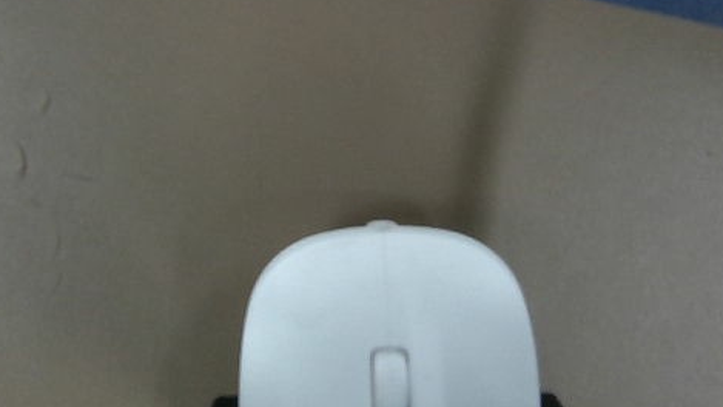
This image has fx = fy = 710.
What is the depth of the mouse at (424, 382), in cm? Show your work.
True size ≈ 5.5 cm
Edges: (239, 382), (537, 382)
Apparent size = 537 - 239 = 298 px
Depth = focal length × true size / apparent size = 710 × 5.5 / 298 = 13.1 cm
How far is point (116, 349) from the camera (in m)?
0.16
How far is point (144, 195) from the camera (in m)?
0.15
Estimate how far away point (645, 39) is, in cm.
14.1
